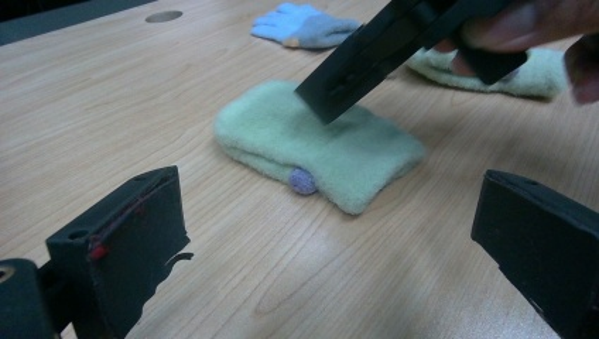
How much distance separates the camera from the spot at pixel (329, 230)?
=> ~14.8 cm.
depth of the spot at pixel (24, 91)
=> ~27.7 cm.
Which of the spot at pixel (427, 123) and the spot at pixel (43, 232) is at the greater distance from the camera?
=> The spot at pixel (427, 123).
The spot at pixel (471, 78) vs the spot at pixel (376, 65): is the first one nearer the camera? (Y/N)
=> N.
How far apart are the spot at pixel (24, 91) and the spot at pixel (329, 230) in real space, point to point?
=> ~31.2 cm.
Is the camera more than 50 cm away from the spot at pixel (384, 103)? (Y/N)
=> N.
